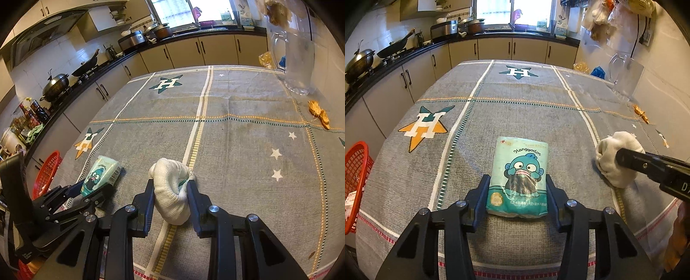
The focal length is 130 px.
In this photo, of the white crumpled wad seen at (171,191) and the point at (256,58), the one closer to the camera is the white crumpled wad seen at (171,191).
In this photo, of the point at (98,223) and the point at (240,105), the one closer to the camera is the point at (98,223).
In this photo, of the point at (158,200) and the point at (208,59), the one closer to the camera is the point at (158,200).
